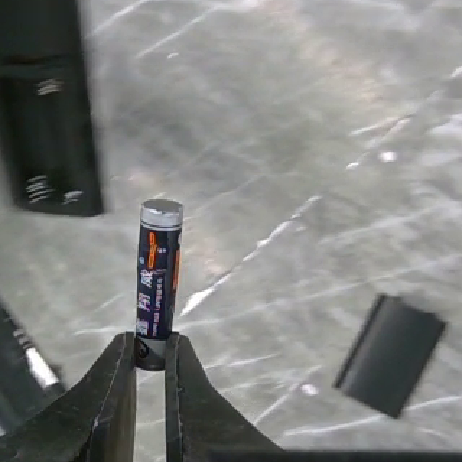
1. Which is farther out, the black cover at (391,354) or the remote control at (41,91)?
My answer is the black cover.
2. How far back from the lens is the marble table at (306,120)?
Its depth is about 12.9 in.
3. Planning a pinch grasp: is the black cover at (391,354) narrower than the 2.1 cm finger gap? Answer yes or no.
no
